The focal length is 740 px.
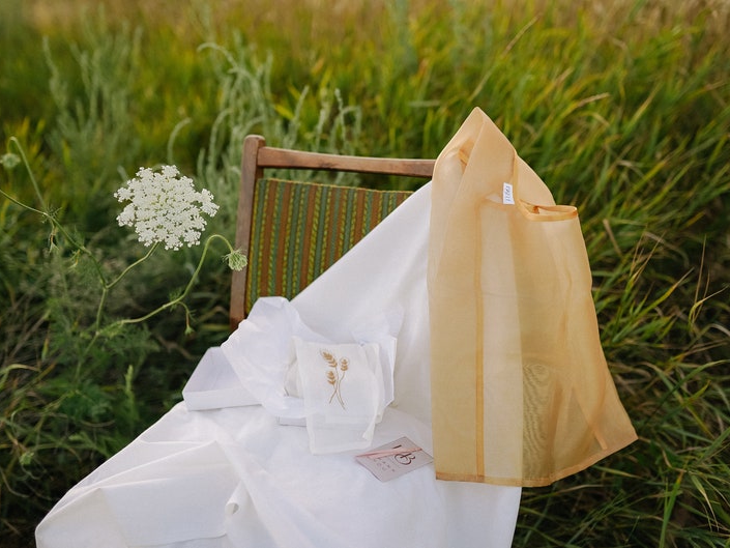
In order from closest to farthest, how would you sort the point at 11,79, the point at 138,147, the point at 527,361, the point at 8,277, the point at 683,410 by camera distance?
1. the point at 527,361
2. the point at 683,410
3. the point at 8,277
4. the point at 138,147
5. the point at 11,79

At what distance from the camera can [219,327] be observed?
2220 mm

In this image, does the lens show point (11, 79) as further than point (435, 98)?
Yes

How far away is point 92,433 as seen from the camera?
6.89 ft

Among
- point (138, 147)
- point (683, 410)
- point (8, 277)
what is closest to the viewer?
point (683, 410)

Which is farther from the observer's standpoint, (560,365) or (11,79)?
(11,79)

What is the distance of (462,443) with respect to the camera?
142 centimetres

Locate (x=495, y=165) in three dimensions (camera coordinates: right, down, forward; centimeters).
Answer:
(27, -22, 150)

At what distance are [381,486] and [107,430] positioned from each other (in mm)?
1099

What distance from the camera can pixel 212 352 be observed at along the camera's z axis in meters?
1.76

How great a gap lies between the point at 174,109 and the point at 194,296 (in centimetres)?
99

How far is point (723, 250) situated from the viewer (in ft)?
7.39

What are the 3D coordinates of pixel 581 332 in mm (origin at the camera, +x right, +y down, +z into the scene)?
(442, 118, 1494)

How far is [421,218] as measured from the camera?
1641 millimetres

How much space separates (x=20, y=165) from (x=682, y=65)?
2.41 meters

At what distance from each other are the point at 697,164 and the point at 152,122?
2.08m

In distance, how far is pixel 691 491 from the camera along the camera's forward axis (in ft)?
5.53

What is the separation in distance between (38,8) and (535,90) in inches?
122

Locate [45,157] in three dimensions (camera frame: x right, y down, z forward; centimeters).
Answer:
(-137, -50, 317)

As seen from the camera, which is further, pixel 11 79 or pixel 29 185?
pixel 11 79

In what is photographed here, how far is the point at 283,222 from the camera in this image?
6.09 feet

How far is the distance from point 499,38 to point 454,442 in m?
1.73

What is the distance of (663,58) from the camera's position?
2.47 metres
